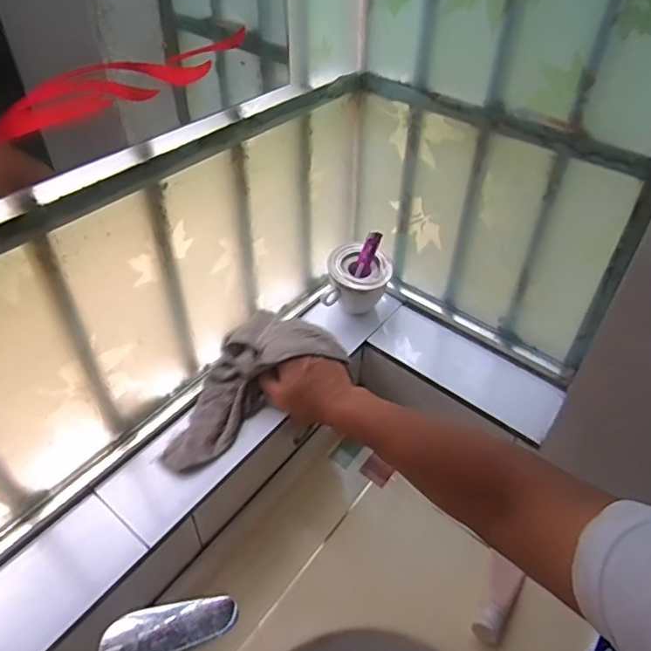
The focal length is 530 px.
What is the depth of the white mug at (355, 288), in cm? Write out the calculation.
Endpoints: (356, 242), (356, 315)
Real size ≈ 10.0 cm
Apparent size = 315 - 242 = 73 px
Distance from the camera = focal length × real size / apparent size = 530 × 10.0 / 73 = 72.6 cm
